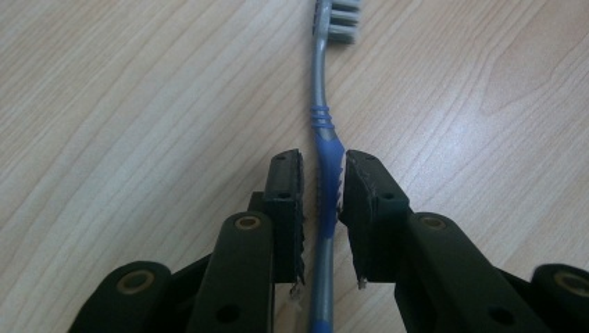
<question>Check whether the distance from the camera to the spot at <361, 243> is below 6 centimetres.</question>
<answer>No</answer>
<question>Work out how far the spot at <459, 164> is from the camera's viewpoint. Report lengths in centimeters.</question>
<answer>The spot at <459, 164> appears at a camera distance of 12.6 centimetres.</answer>
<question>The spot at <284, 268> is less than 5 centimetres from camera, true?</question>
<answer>No</answer>
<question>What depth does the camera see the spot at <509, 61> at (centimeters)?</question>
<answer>From the lens, the spot at <509, 61> is about 12.8 centimetres away.</answer>
